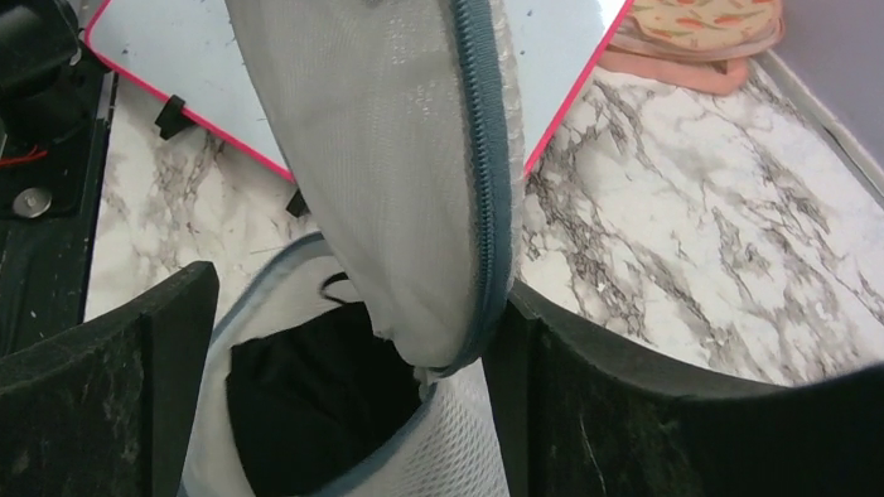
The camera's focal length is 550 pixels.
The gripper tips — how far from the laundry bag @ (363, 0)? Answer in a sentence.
I estimate 0.073 m.
